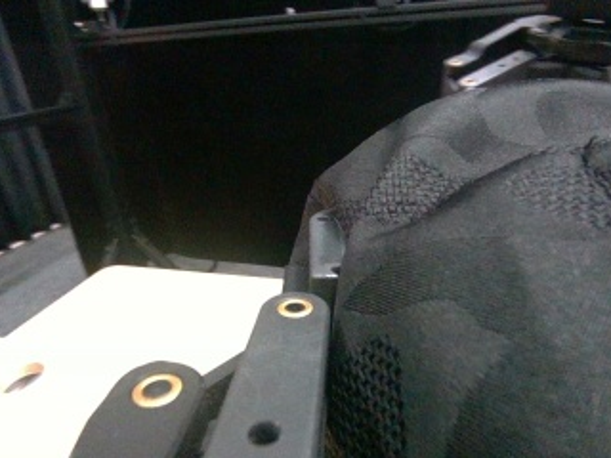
Input: Who is nearer to the camera, the point at x=573, y=39 or the point at x=63, y=174?
Output: point at x=573, y=39
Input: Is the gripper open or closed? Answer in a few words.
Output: It looks open.
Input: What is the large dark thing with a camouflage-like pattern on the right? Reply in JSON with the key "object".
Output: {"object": "dark patterned fabric item with mesh areas"}
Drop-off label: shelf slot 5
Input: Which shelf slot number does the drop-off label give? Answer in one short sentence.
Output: The label gives shelf slot 5.
Input: How much more depth does the point at x=300, y=58 have than the point at x=149, y=352? (in centimeters)
Output: 56.4
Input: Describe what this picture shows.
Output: A close-up view past dark gripper linkages shows a dark patterned mesh fabric item beside a flat white surface, with a black panel behind.
Input: How far away does the point at x=524, y=287 sit from the point where this was shot? (in centimeters)
Output: 5.8
